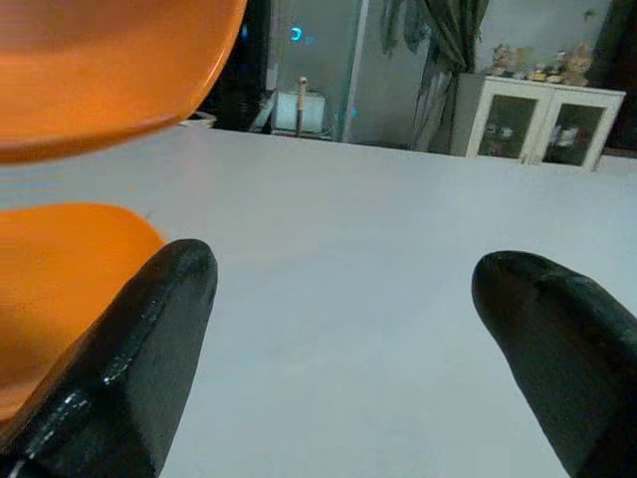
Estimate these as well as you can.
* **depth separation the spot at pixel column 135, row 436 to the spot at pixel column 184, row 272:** 2.0 centimetres
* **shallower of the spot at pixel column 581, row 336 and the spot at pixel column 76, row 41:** The spot at pixel column 581, row 336
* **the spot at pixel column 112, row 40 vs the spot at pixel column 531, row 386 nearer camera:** The spot at pixel column 531, row 386
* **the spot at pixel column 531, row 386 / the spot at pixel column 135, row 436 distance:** 7.4 centimetres
